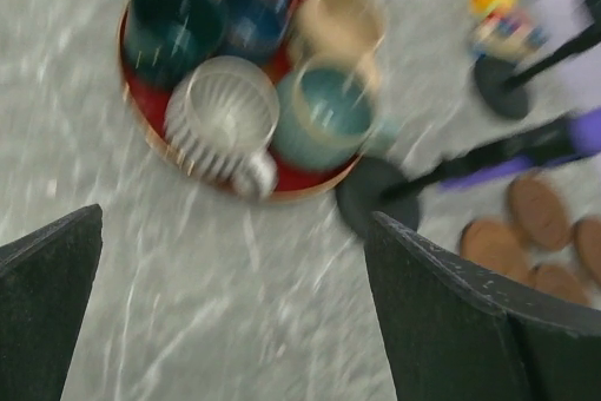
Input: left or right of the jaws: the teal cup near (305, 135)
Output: right
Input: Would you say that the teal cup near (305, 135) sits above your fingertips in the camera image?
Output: yes
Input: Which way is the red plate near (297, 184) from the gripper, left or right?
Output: right
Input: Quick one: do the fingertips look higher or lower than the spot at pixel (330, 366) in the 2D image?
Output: higher
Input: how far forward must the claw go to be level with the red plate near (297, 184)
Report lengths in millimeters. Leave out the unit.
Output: 212
